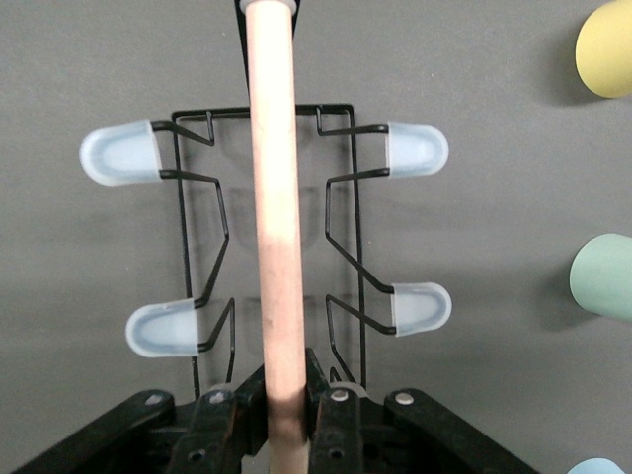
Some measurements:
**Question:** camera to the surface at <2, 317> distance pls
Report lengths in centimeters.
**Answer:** Somewhere near 28.7 cm.

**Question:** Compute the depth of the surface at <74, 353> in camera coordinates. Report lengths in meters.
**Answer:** Its depth is about 0.299 m.

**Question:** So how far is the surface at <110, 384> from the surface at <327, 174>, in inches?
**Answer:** About 9.6 in apart.

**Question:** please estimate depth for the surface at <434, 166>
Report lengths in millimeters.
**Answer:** 141 mm.

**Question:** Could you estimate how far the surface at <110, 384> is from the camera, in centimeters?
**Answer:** 30.6 cm or so.

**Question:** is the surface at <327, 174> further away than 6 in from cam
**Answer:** yep

